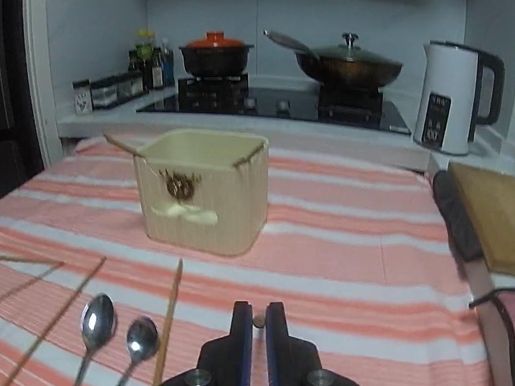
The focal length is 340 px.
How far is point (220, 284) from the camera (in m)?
0.39
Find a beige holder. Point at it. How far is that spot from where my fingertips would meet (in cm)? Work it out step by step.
Where the fingertips would meet: pixel (258, 314), depth ≈ 12.9 cm
Beige holder: pixel (207, 193), depth ≈ 39.7 cm
Ahead = object depth - fingertip depth = 39.7 - 12.9 = 26.8 cm
Right of the fingertips ≈ -5.8 cm
Down from the fingertips ≈ -6.9 cm
Distance = √(ahead² + right² + down²) = √(26.8² + (-5.8)² + (-6.9)²) = 28.3 cm
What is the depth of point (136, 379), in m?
0.28
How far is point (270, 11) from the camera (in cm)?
108.8
